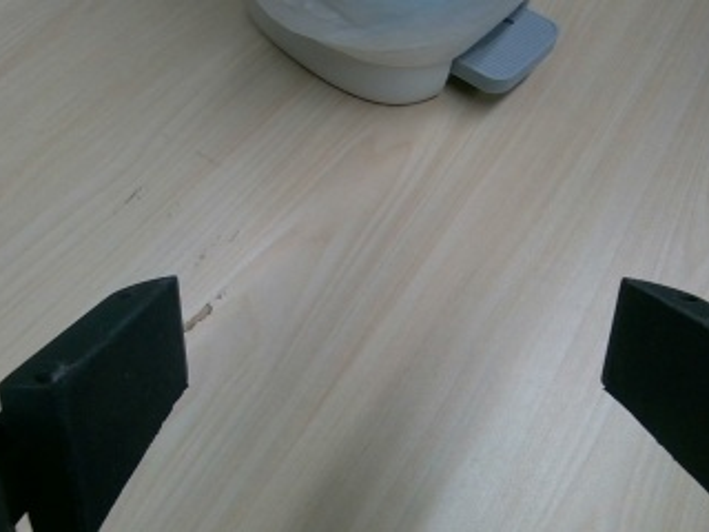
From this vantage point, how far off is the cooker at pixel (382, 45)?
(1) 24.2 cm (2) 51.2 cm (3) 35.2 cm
(1)
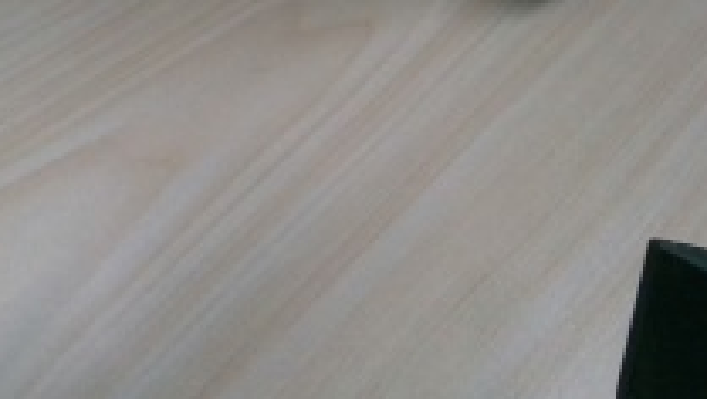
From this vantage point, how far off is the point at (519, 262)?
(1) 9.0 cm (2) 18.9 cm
(2)
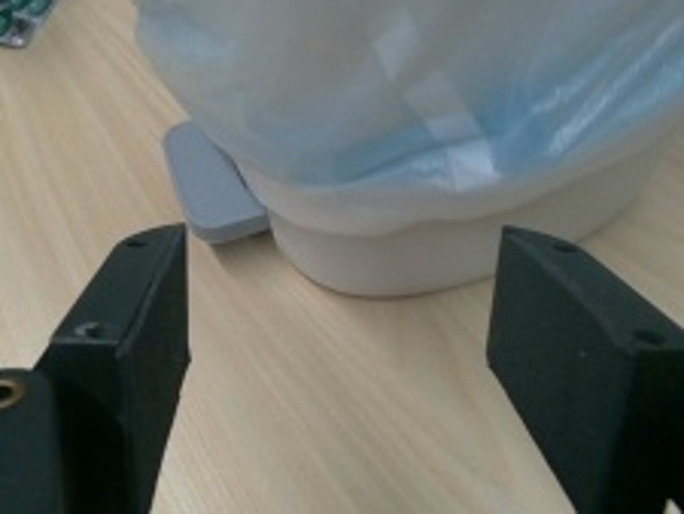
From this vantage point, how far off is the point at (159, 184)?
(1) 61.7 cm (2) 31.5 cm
(2)
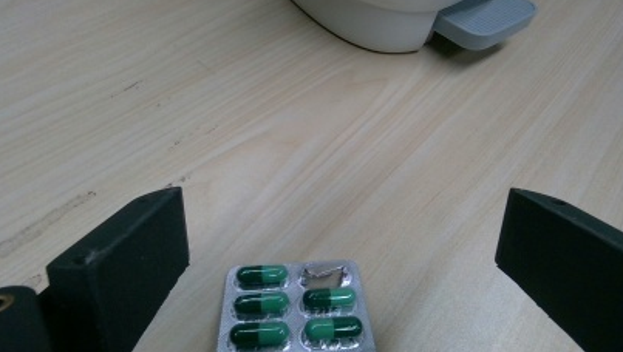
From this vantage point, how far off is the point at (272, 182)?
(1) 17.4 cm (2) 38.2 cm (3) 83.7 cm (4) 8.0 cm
(1)
